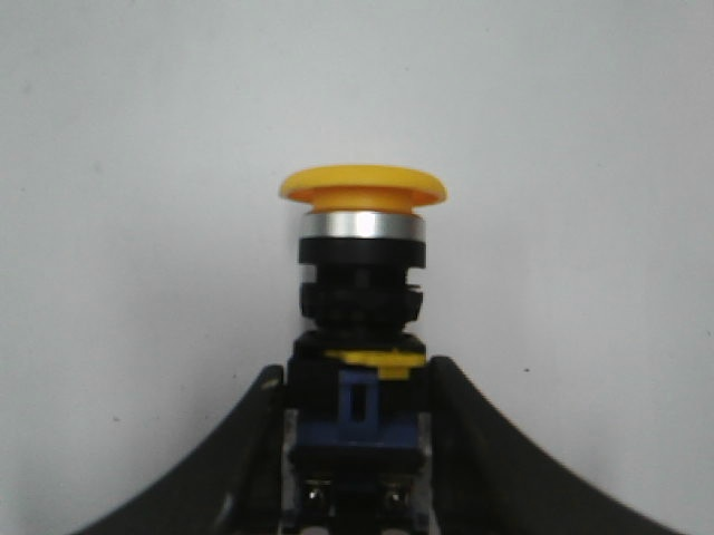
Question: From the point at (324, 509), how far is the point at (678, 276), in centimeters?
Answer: 14.1

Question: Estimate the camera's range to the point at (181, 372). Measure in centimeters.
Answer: 14.7

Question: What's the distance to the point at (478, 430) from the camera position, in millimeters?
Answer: 85

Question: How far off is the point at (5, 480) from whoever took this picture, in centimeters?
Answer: 14.2

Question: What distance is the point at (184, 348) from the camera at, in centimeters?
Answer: 14.8

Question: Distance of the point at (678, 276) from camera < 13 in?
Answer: Yes

